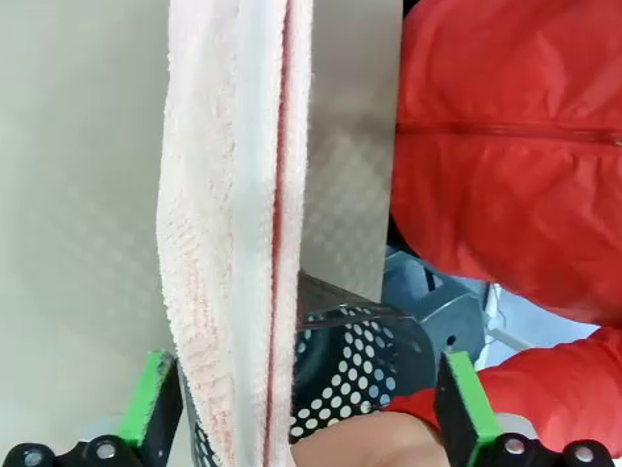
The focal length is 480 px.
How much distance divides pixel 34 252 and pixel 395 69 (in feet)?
1.566

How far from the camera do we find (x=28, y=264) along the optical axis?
0.444 meters

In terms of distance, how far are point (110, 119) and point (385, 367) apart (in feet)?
1.318

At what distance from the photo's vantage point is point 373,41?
55.5 cm

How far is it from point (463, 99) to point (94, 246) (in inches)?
16.67

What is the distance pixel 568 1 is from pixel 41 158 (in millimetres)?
538

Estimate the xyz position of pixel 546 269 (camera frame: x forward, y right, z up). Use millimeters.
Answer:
(427, 230, -34)

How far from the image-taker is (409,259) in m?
1.640

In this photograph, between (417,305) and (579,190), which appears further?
(417,305)

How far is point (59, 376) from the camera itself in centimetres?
48.2

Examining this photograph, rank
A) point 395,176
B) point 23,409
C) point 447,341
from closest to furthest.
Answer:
point 23,409
point 395,176
point 447,341

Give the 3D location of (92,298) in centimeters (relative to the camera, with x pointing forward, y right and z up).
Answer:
(48.3, -23.9, -7.1)

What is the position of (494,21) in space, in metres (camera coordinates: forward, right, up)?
(0.445, 0.195, 0.223)

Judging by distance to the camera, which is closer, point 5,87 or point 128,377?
point 5,87

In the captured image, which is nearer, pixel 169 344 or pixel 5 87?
pixel 5 87

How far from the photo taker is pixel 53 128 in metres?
0.429

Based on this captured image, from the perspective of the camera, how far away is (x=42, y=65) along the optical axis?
41.0 centimetres

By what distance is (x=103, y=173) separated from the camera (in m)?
0.461

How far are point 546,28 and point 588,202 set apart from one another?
0.165m

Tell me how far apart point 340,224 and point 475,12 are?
0.303 meters

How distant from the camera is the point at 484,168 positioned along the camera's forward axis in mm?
456

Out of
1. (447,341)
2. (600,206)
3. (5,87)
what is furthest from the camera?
(447,341)

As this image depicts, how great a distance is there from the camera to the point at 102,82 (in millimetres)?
440
